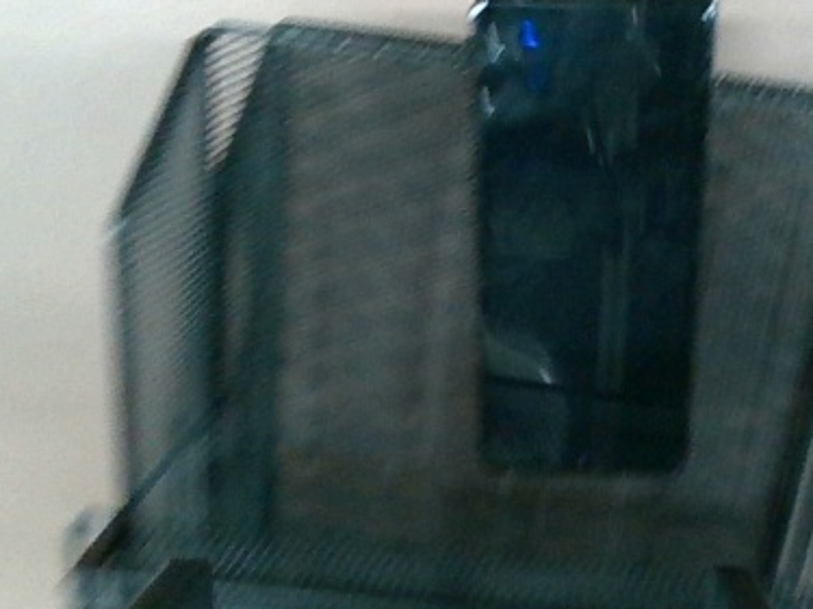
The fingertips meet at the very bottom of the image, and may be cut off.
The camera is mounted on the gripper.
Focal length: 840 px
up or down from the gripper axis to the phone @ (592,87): Up.
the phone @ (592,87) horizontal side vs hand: Right.
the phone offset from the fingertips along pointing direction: 11 cm.
